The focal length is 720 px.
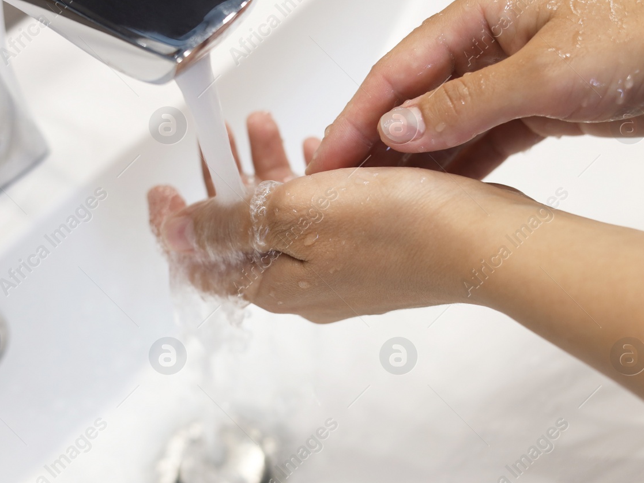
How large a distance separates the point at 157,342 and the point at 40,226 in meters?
0.16

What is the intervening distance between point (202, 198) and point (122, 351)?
143 millimetres

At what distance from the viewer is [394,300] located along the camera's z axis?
0.44 meters

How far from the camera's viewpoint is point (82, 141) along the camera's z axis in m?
0.52

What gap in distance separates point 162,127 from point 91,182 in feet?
0.23

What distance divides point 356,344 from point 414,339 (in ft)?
0.15

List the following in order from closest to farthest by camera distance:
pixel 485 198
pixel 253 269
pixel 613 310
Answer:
pixel 613 310, pixel 485 198, pixel 253 269

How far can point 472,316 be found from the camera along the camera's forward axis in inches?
22.7

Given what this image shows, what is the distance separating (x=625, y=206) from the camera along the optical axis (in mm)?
593

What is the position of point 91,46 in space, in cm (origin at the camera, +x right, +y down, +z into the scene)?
(-10, -9, 31)

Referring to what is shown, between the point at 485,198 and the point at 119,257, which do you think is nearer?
the point at 485,198

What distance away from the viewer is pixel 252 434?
56 cm

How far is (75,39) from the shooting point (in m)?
0.32

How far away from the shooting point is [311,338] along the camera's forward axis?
0.59m

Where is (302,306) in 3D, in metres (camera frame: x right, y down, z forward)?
(-0.01, 0.04, 0.48)

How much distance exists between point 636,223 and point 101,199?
0.41 m

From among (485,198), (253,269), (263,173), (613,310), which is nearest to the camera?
(613,310)

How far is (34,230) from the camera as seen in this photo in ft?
1.54

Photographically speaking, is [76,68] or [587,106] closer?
[587,106]

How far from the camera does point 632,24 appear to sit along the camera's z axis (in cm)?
41

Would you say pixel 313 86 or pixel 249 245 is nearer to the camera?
pixel 249 245

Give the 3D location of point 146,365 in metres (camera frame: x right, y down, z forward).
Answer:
(-0.14, 0.10, 0.58)

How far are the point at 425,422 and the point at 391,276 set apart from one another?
159mm
